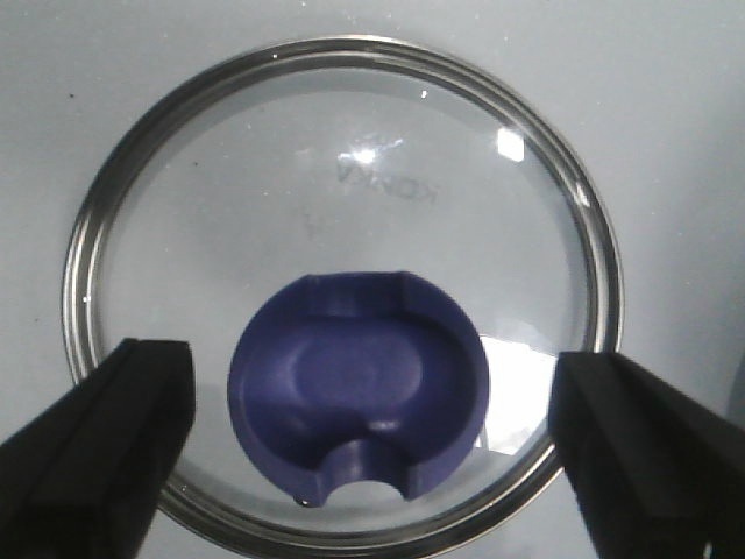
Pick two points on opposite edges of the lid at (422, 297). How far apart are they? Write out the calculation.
True size ~ 17.8 cm
Edge pixels: (63, 297), (619, 297)
Apparent size = 619 - 63 = 556 px
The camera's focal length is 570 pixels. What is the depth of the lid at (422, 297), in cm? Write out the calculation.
Depth = focal length * true size / apparent size = 570 * 17.8 / 556 = 18.2 cm
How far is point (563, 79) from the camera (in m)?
0.18
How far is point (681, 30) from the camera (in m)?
0.18
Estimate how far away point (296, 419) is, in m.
0.14
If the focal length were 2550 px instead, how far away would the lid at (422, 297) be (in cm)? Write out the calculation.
Depth = focal length * true size / apparent size = 2550 * 17.8 / 556 = 81.6 cm
